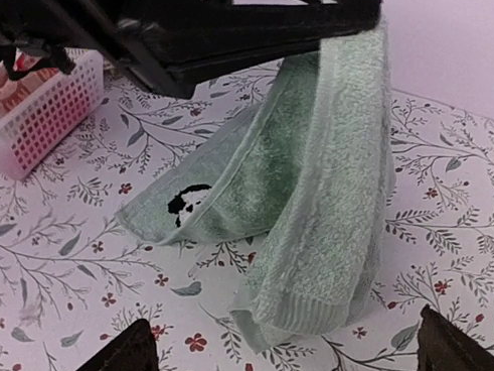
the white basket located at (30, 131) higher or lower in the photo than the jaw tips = Higher.
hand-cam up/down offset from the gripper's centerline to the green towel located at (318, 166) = 3.5 cm up.
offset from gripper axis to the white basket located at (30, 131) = 31.5 cm to the left, 2.6 cm down.
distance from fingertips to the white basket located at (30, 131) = 41.6 cm.
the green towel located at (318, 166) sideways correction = 1.1 cm to the right.
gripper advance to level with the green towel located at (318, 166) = 4.4 cm.
